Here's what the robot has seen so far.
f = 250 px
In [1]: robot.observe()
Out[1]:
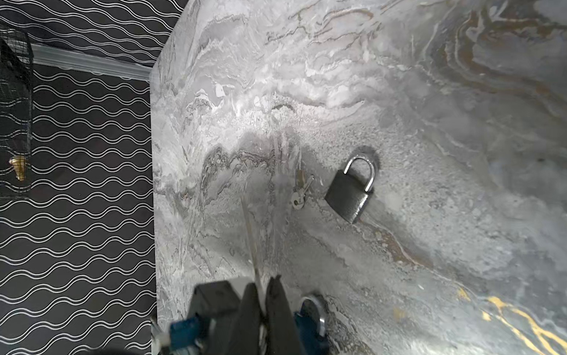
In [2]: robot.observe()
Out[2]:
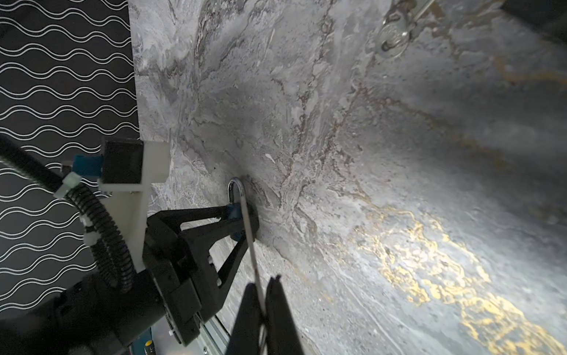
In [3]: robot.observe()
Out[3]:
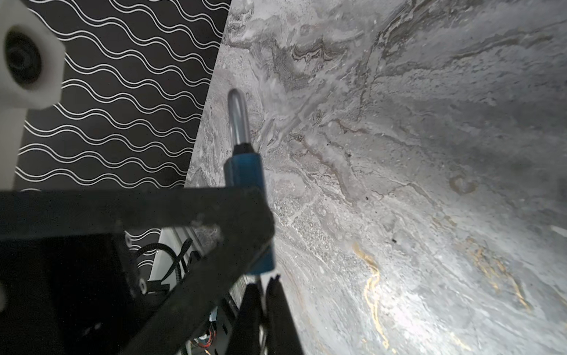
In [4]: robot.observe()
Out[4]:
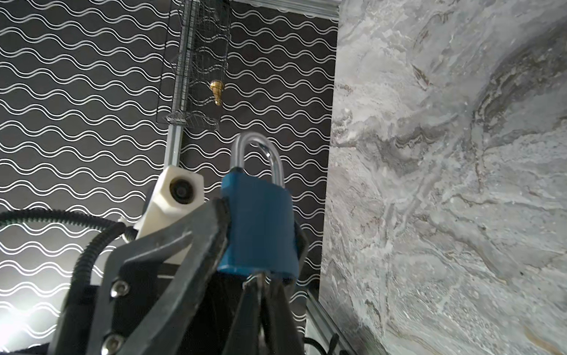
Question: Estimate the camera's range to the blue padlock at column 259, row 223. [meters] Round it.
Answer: 0.10

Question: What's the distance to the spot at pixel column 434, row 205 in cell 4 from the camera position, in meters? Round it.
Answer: 0.31

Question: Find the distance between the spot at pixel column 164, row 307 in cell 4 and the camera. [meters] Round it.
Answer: 0.09

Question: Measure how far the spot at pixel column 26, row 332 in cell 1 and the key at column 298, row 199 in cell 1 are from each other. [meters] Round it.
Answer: 0.78

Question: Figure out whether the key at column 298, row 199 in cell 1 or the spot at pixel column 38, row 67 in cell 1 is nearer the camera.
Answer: key at column 298, row 199 in cell 1

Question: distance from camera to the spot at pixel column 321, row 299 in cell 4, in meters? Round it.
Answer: 0.61

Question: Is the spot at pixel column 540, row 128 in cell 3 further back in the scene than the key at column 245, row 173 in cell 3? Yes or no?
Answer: yes

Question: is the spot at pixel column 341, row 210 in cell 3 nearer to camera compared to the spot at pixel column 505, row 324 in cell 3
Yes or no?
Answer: no

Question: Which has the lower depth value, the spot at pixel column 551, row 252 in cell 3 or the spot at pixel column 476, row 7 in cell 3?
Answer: spot at pixel column 551, row 252 in cell 3

